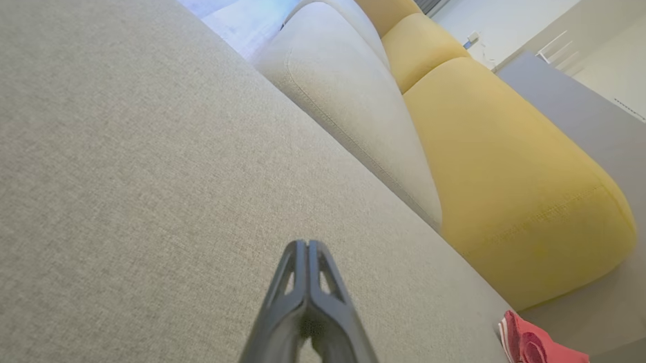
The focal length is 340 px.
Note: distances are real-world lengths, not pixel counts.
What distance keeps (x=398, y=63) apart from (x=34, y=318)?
83.87 inches

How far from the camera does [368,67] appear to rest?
45.94 inches

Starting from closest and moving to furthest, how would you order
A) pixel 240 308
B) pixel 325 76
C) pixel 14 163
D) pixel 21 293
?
pixel 21 293 < pixel 14 163 < pixel 240 308 < pixel 325 76

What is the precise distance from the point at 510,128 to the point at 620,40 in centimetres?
125.9

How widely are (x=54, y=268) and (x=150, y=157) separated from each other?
9.2 cm

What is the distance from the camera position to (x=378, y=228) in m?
0.383

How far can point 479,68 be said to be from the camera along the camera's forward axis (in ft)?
4.812

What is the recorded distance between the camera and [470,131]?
43.92 inches

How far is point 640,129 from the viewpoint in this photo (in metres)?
1.027

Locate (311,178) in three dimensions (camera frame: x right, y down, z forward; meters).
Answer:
(-0.011, -0.003, 0.344)

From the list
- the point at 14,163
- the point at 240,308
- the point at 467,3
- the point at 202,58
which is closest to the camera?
the point at 14,163

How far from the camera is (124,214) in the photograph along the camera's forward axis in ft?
0.579

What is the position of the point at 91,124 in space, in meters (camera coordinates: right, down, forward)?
(-0.138, -0.034, 0.197)

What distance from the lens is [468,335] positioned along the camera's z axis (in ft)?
1.273

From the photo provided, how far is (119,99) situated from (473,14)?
9.467 feet

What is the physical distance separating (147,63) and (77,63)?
6.0cm

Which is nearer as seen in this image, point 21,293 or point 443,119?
point 21,293

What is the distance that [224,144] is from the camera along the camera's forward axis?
0.274 m

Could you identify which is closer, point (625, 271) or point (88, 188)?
point (88, 188)

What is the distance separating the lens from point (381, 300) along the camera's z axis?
301 millimetres

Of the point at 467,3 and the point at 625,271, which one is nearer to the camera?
the point at 625,271

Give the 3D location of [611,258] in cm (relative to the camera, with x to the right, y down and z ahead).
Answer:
(66.5, 17.7, 77.5)

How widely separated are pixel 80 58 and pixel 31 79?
0.149ft
